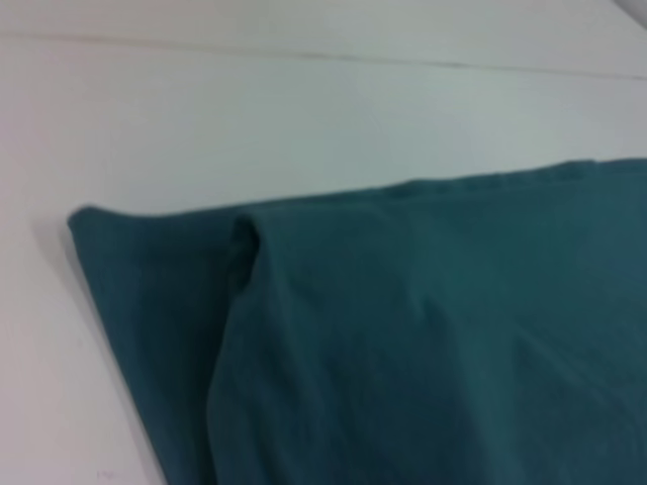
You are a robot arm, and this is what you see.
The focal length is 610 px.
- viewer distance to the shirt at (404, 354) (meters): 0.25
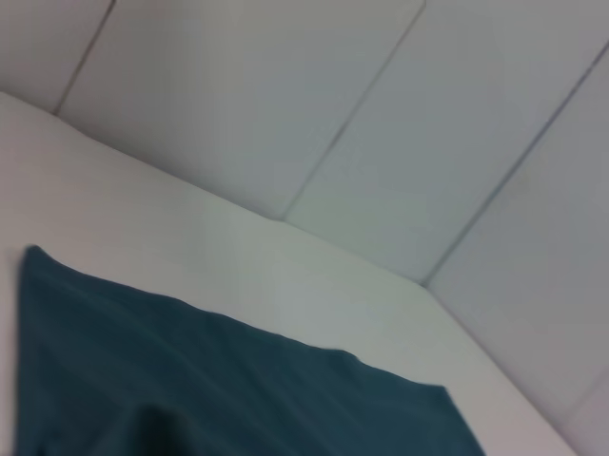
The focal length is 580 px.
- viewer distance to the spot at (412, 180) (meters): 1.04
